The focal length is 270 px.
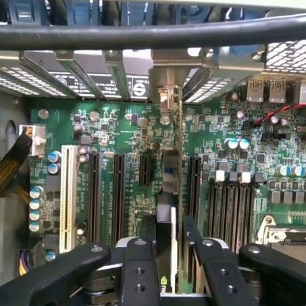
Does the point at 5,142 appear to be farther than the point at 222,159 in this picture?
No

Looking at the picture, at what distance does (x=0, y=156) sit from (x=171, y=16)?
0.504ft

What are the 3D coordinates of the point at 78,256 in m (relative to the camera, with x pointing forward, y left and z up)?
(0.097, 0.027, -0.038)

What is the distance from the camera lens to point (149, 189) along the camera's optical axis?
224mm

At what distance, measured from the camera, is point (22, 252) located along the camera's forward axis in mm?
198

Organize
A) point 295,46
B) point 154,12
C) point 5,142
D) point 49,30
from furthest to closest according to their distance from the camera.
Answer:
point 5,142 > point 295,46 > point 154,12 > point 49,30

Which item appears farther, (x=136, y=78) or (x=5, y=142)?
(x=136, y=78)

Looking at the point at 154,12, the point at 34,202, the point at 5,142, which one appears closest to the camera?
the point at 154,12

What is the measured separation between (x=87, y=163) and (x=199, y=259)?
0.471ft

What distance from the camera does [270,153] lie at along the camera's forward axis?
22.7 cm

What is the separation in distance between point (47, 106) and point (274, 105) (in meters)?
0.188

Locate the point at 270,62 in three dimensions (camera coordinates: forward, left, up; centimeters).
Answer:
(16.3, -7.2, 5.5)

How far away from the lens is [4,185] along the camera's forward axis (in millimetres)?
154

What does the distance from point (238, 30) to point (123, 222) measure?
178 mm

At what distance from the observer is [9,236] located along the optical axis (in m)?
0.202

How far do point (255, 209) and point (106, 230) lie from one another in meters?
0.128

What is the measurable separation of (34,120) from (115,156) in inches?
2.87

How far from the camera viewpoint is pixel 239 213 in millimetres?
225

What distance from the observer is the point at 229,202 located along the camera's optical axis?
0.736 feet

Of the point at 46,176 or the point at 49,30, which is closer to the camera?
the point at 49,30

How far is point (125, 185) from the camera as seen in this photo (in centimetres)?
22.0

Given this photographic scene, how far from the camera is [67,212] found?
0.690 feet

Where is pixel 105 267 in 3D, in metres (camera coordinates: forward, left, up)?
(0.097, 0.017, -0.042)
